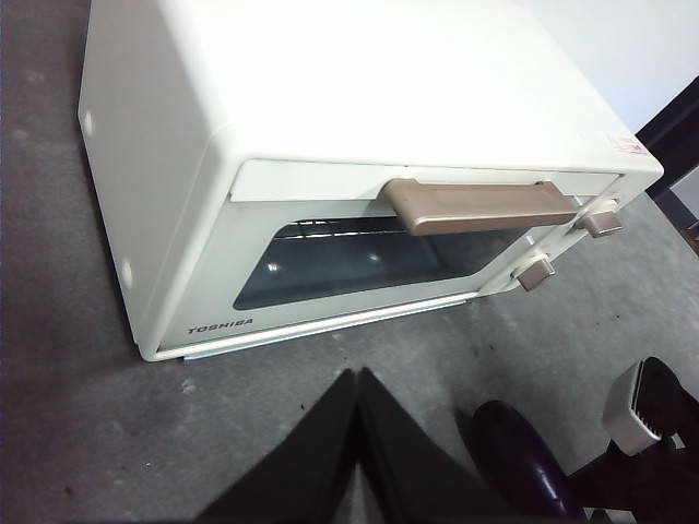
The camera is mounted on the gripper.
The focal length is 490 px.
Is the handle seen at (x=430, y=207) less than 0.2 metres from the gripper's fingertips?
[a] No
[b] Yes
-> b
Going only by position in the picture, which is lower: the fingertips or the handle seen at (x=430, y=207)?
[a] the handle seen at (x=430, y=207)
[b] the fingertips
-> b
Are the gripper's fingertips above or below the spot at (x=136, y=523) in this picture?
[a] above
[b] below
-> a
